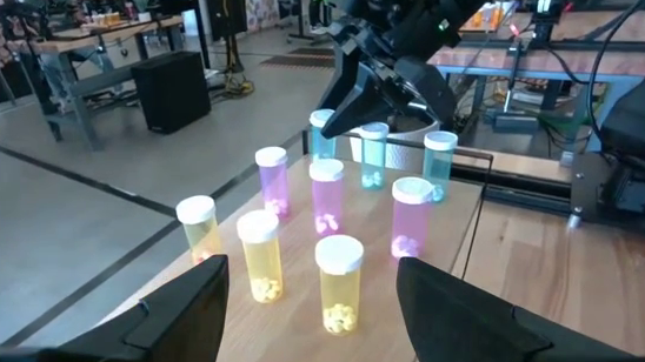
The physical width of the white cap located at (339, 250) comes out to 0.026 m.
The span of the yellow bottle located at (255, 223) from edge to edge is 0.022 m.
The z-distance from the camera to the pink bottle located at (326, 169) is 0.299 m.
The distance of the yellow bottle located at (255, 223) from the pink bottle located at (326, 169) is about 0.086 m.
